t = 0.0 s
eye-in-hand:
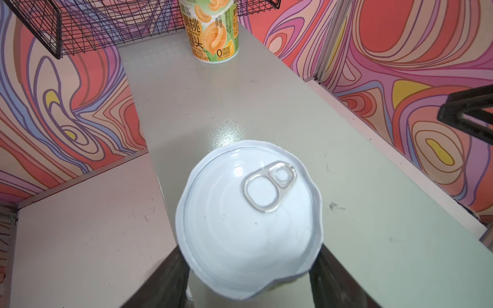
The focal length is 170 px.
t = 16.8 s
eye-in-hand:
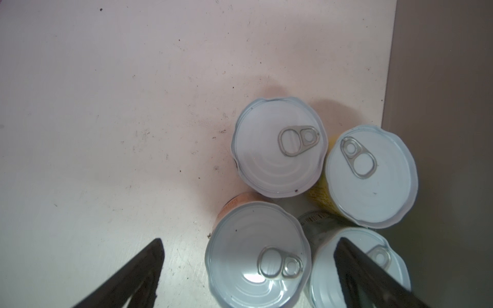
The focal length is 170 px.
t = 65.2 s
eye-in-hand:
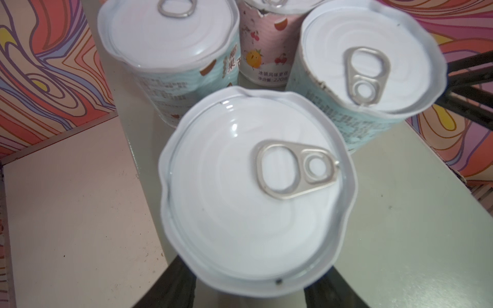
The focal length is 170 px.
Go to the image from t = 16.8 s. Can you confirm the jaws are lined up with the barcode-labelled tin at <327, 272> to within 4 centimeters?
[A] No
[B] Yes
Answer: A
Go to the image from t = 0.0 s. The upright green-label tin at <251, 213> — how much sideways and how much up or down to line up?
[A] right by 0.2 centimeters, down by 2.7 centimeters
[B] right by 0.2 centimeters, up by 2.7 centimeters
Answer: B
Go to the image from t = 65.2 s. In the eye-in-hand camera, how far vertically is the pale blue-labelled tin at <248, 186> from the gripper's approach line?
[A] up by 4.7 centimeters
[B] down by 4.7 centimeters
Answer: A
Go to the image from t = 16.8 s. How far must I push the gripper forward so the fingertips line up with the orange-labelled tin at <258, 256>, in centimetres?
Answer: 1.6 centimeters
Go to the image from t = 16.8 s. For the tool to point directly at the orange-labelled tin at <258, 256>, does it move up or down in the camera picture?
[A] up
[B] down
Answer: B
